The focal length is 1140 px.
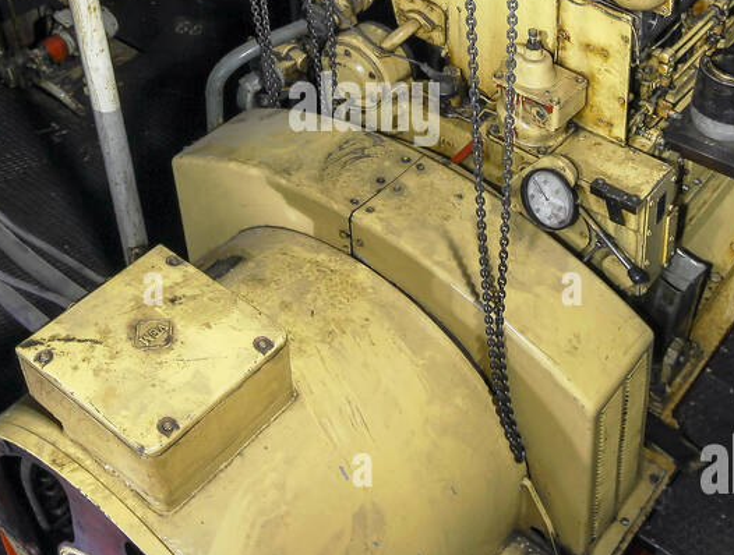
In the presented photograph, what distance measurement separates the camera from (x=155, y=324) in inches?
99.6

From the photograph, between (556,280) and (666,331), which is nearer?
(556,280)

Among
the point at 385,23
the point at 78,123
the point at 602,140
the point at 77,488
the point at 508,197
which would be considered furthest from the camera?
the point at 78,123

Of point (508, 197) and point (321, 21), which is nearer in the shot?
point (508, 197)

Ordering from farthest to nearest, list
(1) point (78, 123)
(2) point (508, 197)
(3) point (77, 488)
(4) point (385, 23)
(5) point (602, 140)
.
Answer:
(1) point (78, 123)
(4) point (385, 23)
(5) point (602, 140)
(2) point (508, 197)
(3) point (77, 488)

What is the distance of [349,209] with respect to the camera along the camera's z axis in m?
3.23

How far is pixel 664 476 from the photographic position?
376 cm

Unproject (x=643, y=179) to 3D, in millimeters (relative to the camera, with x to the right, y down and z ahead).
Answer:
(857, -307, 3524)

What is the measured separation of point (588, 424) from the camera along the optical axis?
3.03 metres

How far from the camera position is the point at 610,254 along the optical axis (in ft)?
11.8

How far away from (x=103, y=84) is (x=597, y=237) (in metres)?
1.85

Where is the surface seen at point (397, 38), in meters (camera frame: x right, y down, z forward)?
(0.10, -0.82, 3.86)

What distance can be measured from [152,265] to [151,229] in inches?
108

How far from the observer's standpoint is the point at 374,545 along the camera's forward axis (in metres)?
2.71

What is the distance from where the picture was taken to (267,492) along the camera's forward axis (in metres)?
2.52

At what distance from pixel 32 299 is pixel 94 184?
226 centimetres

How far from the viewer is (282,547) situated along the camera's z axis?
2510mm

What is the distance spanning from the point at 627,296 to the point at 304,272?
1.20 meters

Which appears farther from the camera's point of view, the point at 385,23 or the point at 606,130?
the point at 385,23

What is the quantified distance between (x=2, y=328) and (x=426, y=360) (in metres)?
2.71

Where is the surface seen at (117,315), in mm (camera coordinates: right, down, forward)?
(-554, 82, 2560)

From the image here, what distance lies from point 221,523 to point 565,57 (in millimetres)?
2020

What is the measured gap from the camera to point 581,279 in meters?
3.17
